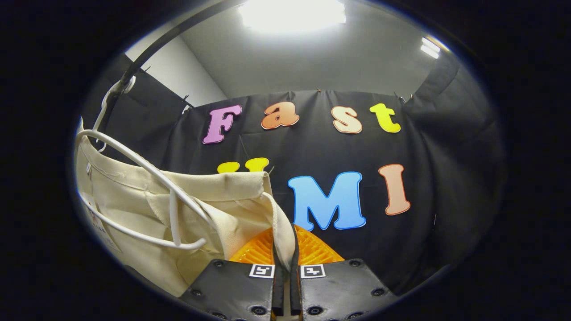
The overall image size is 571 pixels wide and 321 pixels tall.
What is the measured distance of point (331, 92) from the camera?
2.857 feet

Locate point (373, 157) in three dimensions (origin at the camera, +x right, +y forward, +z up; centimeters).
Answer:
(44.2, 63.3, 3.7)

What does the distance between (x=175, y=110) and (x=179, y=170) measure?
637 mm

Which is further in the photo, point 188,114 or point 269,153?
point 188,114

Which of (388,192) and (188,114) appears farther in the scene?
(188,114)

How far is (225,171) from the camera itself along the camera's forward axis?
28.69 inches

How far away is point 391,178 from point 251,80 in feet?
8.692

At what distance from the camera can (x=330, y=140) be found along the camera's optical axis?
710 mm

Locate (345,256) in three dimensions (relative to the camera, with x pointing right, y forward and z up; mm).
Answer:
(272, 488, -482)

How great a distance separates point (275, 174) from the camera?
27.02 inches

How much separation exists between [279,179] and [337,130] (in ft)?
1.418

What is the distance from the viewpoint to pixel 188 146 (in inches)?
32.22

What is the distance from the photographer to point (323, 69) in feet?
6.015

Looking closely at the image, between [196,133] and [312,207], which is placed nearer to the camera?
[312,207]

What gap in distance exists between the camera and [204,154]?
793mm

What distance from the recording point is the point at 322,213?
22.79 inches

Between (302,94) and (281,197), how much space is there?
772 mm
